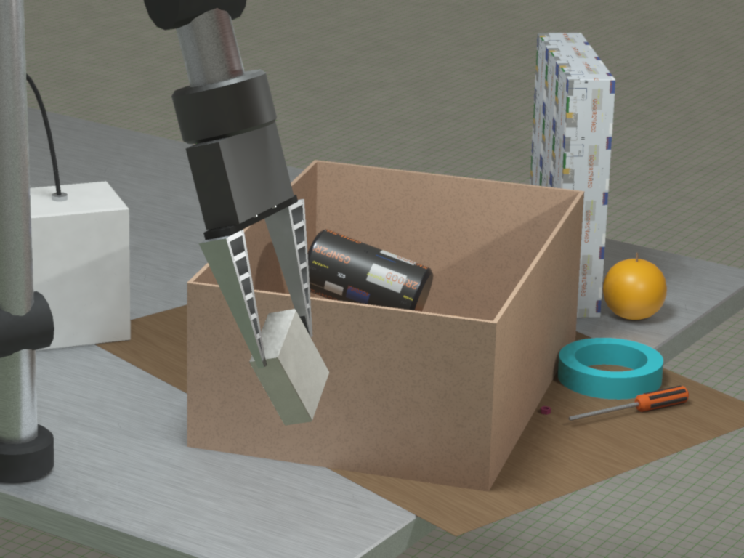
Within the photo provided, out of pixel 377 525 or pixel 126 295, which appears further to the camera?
pixel 126 295

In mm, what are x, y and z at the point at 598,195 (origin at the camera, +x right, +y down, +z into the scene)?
(247, -91, 2620)

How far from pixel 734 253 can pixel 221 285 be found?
10.948 ft

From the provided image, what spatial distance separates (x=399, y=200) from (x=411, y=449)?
0.428 m

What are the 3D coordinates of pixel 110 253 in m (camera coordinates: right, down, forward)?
(-0.276, -0.027, 2.528)

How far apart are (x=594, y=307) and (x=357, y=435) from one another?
49.1 cm

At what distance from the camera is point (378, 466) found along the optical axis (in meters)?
2.273

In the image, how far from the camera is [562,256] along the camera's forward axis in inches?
97.35

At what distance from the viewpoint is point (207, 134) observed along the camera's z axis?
1767 mm

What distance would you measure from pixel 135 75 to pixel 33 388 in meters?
3.936

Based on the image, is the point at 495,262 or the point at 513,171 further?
the point at 513,171

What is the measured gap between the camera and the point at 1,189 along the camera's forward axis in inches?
84.75

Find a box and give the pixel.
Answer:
[575,144]

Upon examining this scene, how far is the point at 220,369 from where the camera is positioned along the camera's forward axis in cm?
228.6

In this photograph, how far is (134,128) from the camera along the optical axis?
5.687 m

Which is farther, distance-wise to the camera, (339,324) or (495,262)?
(495,262)

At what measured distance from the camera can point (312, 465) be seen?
2.293 metres

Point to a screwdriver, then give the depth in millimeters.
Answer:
[647,402], 2423 millimeters

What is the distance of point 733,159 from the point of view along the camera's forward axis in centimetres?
558.2
